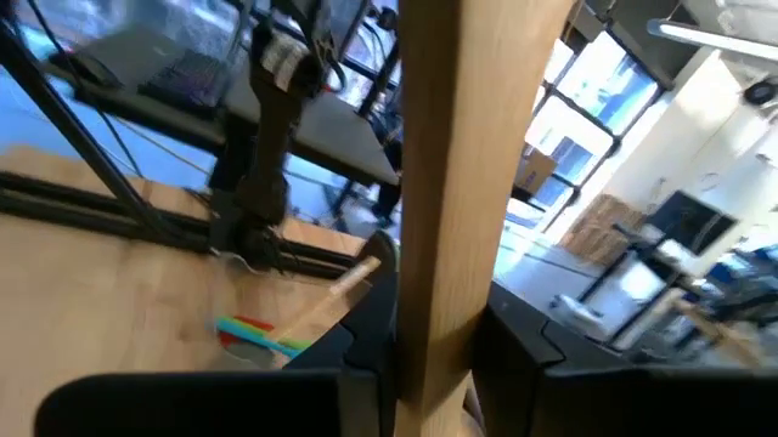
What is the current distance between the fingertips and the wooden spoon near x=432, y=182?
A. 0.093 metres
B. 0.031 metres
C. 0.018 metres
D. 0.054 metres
D. 0.054 metres
